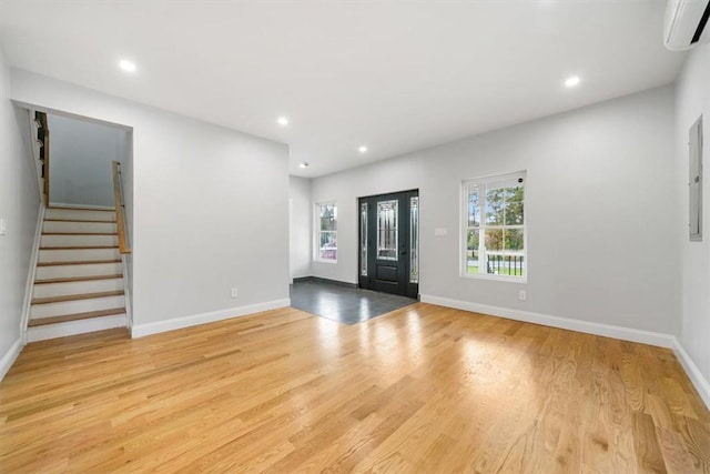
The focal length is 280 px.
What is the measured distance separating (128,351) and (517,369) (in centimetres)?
373

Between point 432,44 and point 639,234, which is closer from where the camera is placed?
point 432,44

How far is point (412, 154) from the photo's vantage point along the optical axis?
17.1 feet

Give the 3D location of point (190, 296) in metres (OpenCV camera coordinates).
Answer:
(-2.12, 0.77, 3.66)

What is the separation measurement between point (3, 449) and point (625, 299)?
5151 millimetres

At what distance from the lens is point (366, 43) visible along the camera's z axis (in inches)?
90.4

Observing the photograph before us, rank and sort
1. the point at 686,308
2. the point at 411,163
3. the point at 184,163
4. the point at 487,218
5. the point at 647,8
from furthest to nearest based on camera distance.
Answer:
the point at 411,163, the point at 487,218, the point at 184,163, the point at 686,308, the point at 647,8

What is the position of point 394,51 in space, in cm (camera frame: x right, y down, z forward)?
(33, -156, 239)

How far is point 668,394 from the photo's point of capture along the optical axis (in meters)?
2.08

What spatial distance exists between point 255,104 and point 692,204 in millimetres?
4259

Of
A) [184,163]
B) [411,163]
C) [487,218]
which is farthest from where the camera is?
[411,163]

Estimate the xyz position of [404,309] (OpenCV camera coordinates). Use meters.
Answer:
(0.78, 1.15, 4.52)

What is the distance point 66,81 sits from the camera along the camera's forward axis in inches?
112

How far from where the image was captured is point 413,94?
3.12 metres

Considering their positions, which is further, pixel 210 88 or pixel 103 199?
pixel 103 199

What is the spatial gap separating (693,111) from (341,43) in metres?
2.94

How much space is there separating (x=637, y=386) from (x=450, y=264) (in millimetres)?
2604

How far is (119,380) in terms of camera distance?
2.32 m

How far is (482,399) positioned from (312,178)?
6.18 m

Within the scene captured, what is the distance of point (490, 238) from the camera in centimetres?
434

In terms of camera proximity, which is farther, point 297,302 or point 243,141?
point 297,302

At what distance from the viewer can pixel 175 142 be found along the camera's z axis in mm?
3572

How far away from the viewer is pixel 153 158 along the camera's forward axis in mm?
3406
